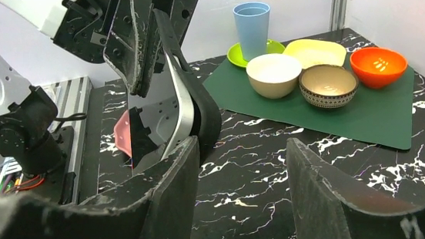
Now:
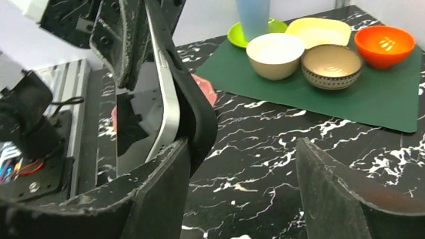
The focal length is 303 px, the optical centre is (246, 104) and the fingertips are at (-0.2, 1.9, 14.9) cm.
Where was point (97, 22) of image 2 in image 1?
[110, 35]
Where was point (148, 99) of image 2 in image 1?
[155, 111]
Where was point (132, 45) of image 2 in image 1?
[144, 55]
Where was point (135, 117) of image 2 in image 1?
[144, 130]
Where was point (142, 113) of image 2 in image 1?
[150, 126]
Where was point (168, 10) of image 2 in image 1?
[176, 22]
